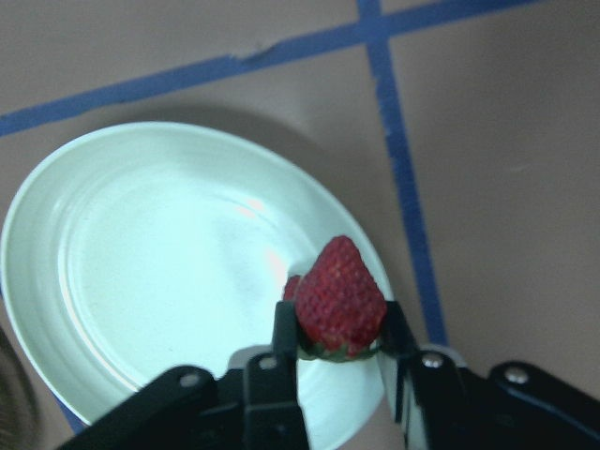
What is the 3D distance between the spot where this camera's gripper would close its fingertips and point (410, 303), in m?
0.08

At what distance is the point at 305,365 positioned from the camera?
0.23m

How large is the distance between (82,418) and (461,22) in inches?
11.60

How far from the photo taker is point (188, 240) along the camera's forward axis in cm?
22.3

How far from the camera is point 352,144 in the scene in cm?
20.0

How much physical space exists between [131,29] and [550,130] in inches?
7.42

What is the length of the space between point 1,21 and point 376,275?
0.21 meters

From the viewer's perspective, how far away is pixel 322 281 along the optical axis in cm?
14.6

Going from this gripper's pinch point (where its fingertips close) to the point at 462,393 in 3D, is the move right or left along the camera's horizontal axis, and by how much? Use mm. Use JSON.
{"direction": "right", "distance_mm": 23}

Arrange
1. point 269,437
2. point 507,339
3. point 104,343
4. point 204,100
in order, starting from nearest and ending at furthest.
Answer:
1. point 269,437
2. point 204,100
3. point 507,339
4. point 104,343

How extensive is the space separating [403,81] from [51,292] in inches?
8.54

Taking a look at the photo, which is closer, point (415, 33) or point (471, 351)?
point (415, 33)

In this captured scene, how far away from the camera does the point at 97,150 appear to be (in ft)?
0.65

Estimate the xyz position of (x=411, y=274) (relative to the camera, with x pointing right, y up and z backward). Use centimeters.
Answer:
(5.2, -2.5, -21.8)

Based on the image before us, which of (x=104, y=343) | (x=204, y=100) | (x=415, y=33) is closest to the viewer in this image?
(x=415, y=33)

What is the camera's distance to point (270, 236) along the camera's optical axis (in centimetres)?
21.3

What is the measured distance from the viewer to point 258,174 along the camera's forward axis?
0.670 feet

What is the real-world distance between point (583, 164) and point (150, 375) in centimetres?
25.0

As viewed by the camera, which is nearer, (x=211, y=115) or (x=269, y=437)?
(x=269, y=437)

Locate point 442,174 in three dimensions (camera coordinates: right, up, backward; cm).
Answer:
(6.2, 2.2, -19.9)

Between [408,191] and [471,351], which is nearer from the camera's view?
[408,191]

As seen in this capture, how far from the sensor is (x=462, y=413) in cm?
8.3

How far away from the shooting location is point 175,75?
199 millimetres

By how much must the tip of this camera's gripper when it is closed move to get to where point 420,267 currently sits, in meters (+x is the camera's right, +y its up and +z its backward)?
(0.044, 0.017, -0.057)

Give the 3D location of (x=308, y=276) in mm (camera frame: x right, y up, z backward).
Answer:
(1, -19, -154)

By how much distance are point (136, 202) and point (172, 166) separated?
3.0 centimetres

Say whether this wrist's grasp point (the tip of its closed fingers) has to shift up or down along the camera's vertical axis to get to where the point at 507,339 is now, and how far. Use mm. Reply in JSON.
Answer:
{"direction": "down", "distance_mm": 21}
